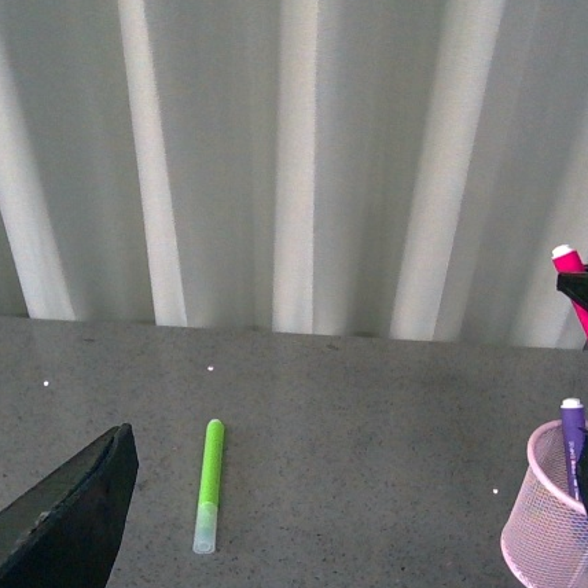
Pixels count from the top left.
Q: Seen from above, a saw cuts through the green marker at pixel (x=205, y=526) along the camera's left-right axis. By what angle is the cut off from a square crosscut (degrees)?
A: 4°
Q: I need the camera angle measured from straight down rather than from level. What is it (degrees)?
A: 63°
